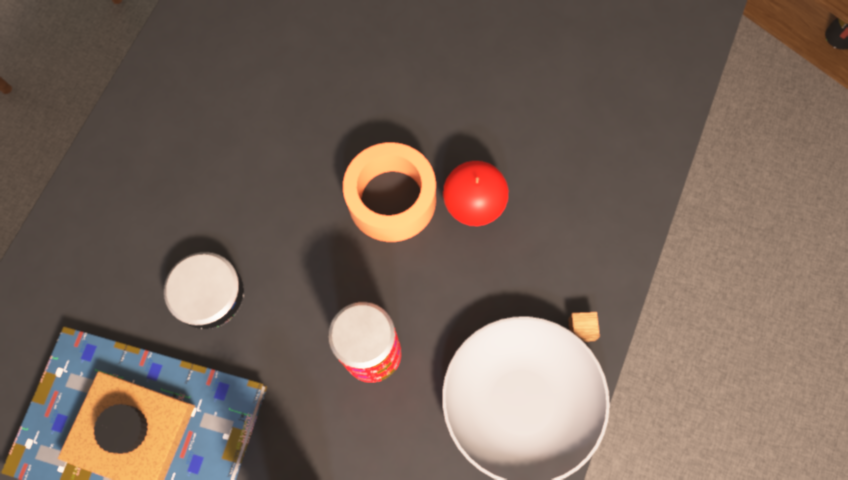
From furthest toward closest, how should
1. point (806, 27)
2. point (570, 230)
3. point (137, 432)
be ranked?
point (806, 27)
point (570, 230)
point (137, 432)

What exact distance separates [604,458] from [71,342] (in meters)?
1.204

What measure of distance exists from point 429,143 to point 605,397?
37.1 centimetres

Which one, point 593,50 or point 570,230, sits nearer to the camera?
point 570,230

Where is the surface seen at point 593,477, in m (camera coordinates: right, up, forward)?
(0.375, -0.525, 1.658)

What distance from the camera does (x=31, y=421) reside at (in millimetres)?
825

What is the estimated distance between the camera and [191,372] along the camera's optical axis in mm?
837

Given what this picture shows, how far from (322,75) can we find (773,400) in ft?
4.294

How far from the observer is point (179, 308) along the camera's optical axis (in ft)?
2.774

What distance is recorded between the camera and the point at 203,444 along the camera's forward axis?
813 mm

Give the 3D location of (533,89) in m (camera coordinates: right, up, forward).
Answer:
(0.140, 0.192, 0.957)

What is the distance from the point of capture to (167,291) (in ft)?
2.795

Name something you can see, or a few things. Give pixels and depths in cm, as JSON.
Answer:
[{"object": "cap", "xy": [120, 429], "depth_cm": 77.8}]

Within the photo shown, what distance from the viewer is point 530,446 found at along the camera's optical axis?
0.819 metres

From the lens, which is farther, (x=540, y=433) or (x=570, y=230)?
(x=570, y=230)

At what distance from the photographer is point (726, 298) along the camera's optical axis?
5.814 feet

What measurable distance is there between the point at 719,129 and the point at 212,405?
1533 mm

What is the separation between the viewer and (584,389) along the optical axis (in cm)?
82.4
